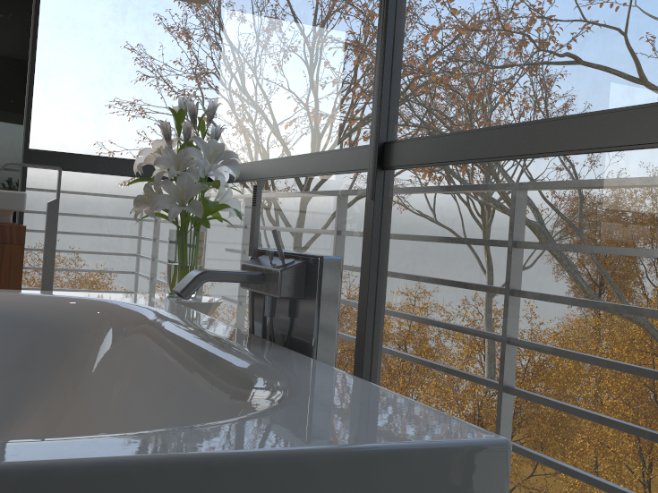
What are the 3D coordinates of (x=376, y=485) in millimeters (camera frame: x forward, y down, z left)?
(1001, 297, -59)

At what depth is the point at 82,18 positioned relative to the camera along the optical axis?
6.40 metres

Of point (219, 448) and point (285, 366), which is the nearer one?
point (219, 448)

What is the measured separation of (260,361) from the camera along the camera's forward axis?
1.58m

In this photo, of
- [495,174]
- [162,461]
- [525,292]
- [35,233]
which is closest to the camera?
[162,461]

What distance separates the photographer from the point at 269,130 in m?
5.51

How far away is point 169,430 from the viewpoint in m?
0.99

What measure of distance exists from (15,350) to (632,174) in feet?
7.34

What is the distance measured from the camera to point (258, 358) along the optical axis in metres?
1.61

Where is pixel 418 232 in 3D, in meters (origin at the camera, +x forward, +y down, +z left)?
(3.79, -0.07, -0.42)

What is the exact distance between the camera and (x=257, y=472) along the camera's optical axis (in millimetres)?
930

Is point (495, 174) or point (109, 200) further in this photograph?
point (495, 174)

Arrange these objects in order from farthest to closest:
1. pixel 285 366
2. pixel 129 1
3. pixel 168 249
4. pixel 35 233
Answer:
pixel 129 1, pixel 35 233, pixel 168 249, pixel 285 366

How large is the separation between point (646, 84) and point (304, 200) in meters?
12.3

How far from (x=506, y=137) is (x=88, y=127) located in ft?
16.3

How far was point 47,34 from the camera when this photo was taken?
20.5ft

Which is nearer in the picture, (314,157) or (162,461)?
(162,461)

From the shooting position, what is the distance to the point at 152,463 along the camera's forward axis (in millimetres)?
875

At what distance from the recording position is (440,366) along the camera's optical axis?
4888 millimetres

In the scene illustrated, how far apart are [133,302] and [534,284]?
62.2 inches

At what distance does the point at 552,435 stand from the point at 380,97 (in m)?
50.5

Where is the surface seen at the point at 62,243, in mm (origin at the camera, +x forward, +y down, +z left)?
(6076, -20, 2067)

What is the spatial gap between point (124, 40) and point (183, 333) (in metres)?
5.14
